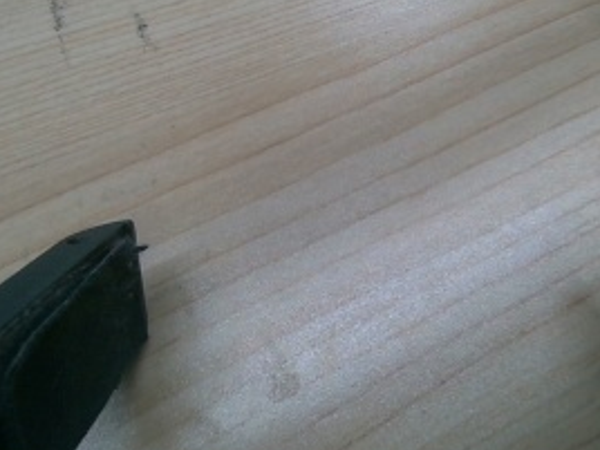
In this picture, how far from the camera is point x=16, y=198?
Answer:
Approximately 11.3 cm
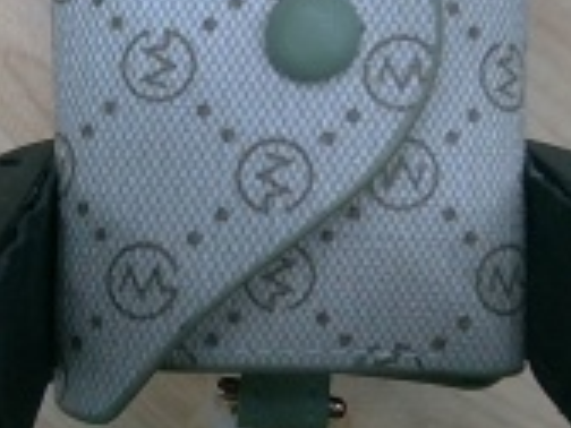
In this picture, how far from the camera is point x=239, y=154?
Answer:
Approximately 8.1 cm
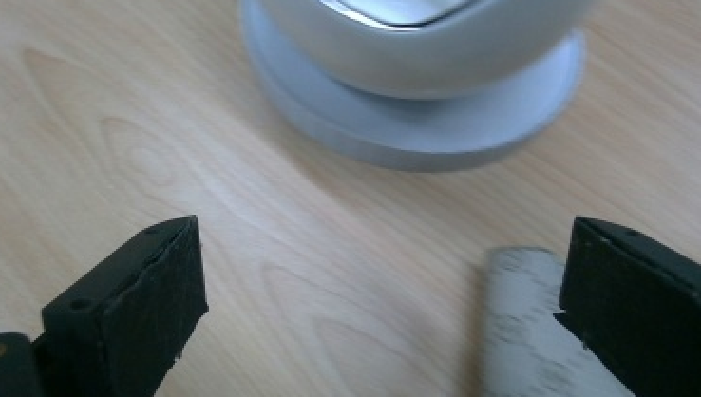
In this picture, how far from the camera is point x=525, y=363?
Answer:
Approximately 12.5 cm
